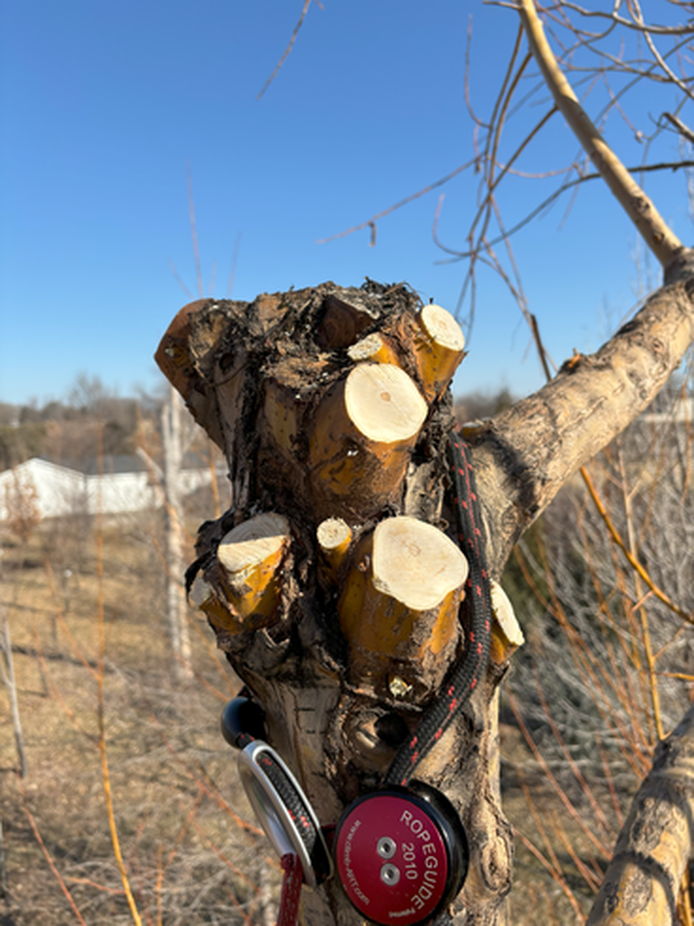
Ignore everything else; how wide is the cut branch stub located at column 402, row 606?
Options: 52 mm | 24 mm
52 mm
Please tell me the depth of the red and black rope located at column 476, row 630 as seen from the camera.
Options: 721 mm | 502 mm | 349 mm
349 mm
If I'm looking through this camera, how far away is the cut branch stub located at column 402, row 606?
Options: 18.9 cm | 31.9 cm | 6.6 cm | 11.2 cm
31.9 cm
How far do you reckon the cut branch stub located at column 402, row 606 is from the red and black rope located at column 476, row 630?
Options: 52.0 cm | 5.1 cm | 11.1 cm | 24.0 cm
5.1 cm
